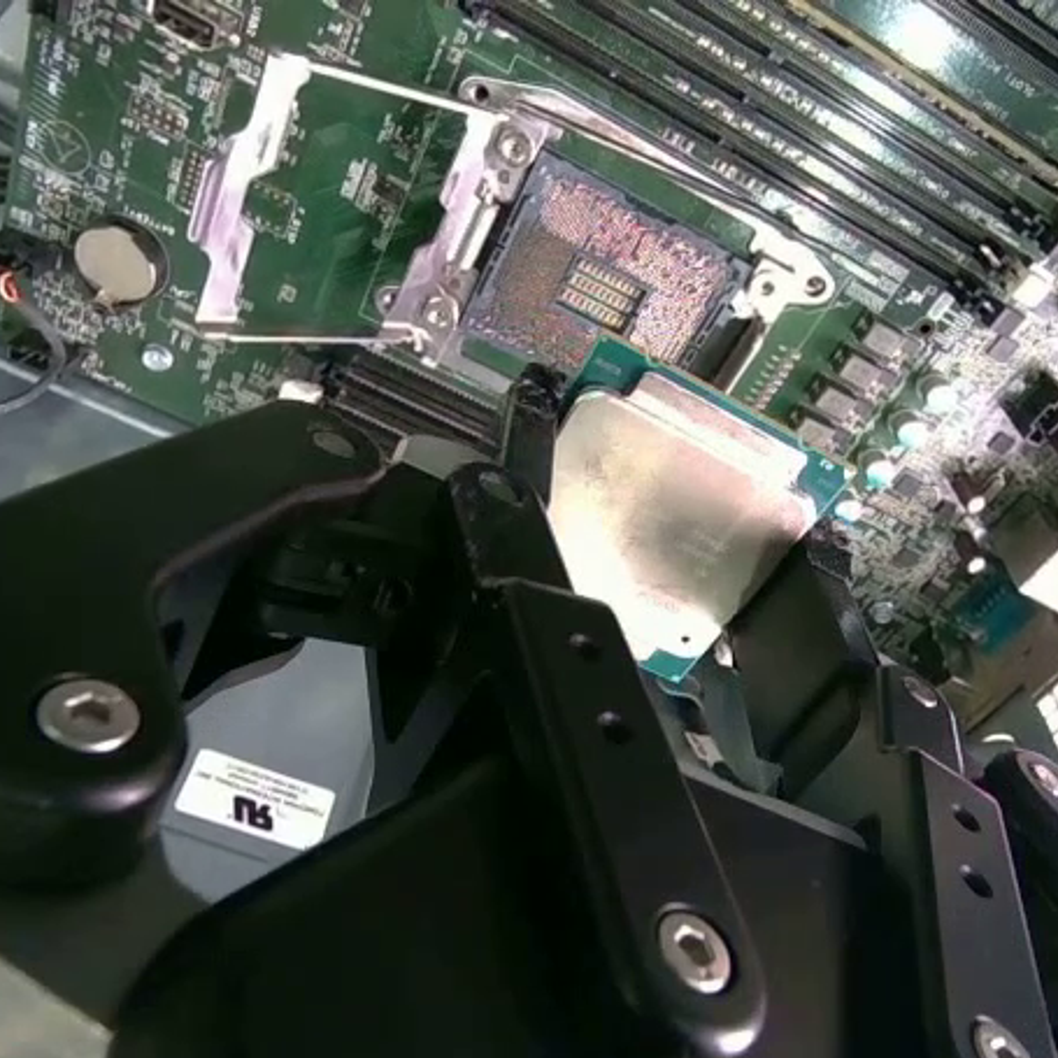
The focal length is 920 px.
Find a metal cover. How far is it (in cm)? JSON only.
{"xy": [677, 501], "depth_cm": 14.2}
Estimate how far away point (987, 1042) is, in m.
0.069
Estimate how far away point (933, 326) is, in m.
0.242
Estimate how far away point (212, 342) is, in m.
0.251
